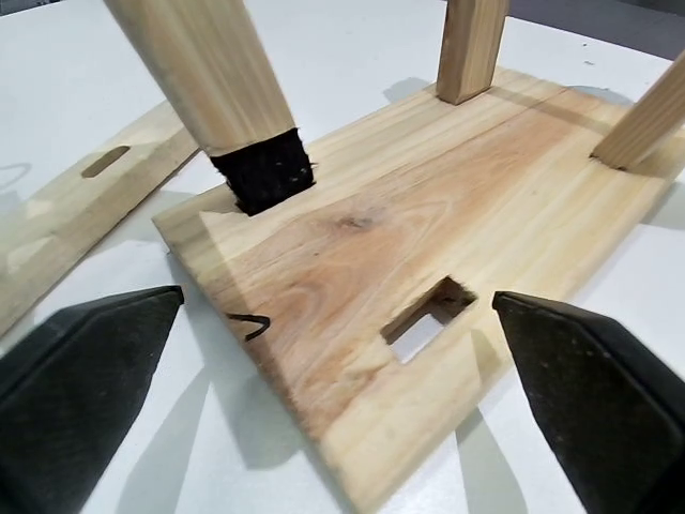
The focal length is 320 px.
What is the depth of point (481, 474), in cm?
10.0
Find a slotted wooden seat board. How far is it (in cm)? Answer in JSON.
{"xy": [484, 193], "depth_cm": 15.6}
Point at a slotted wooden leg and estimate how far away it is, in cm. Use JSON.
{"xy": [474, 21], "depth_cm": 18.3}
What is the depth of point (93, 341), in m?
0.065
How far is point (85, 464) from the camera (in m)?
0.063
